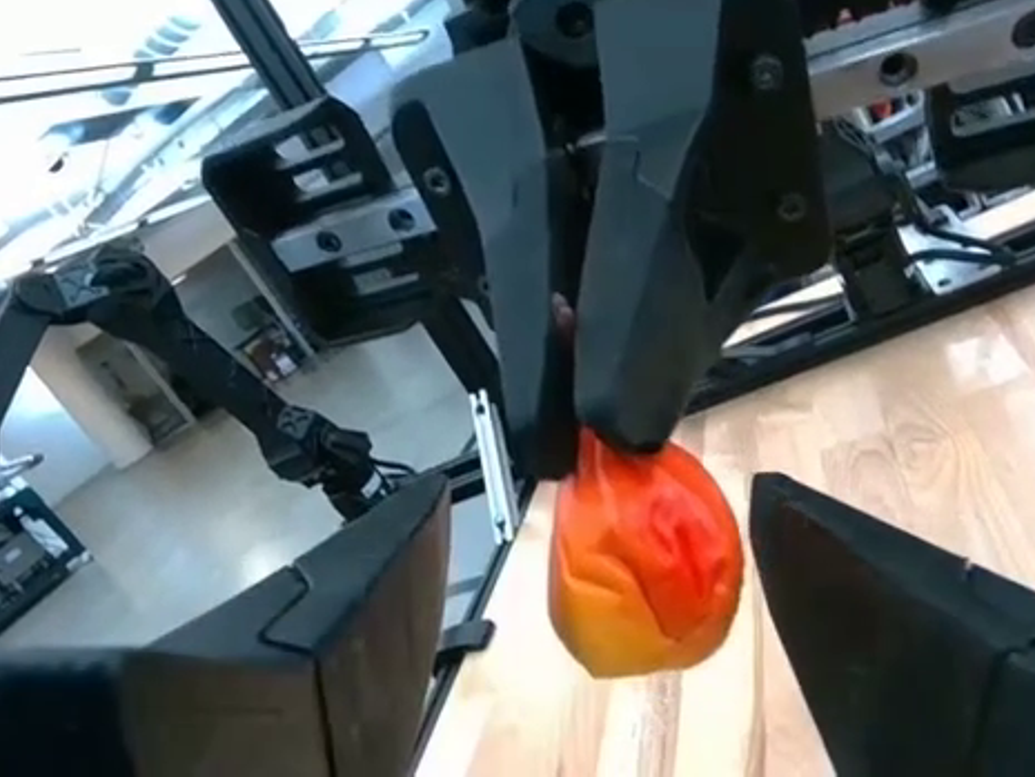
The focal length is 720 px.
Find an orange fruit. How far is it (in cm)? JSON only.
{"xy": [644, 548], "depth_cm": 8.4}
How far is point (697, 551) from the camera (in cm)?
8.5
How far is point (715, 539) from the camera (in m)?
0.09
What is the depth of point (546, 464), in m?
0.09
